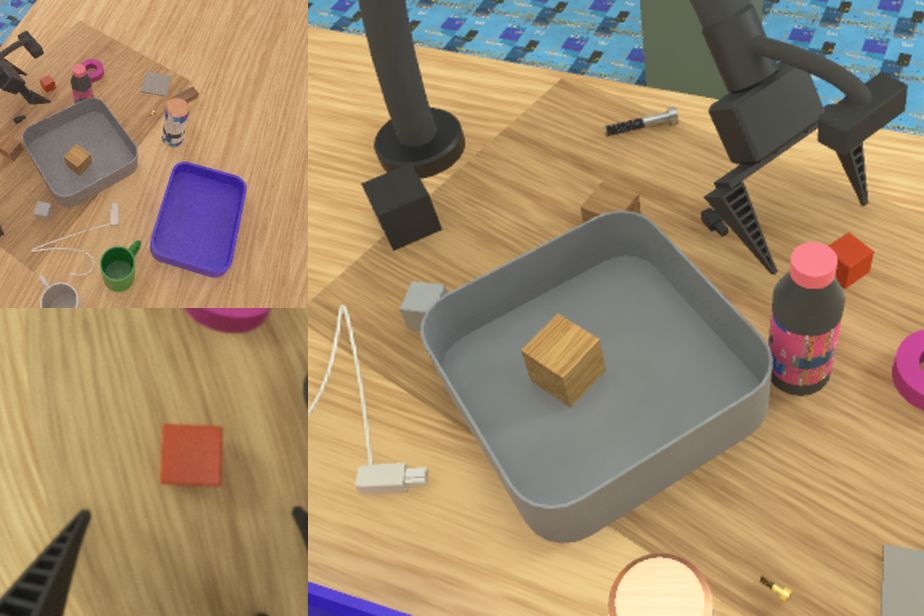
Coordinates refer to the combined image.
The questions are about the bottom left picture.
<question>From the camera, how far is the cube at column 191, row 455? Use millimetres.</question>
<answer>About 115 mm</answer>
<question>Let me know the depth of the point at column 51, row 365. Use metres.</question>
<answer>About 0.159 m</answer>
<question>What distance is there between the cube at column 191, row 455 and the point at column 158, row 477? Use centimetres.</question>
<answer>About 3.5 cm</answer>
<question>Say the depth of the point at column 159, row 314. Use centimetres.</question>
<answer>About 15.3 cm</answer>
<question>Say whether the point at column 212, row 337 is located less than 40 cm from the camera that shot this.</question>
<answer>Yes</answer>
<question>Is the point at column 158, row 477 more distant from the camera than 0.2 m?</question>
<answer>No</answer>
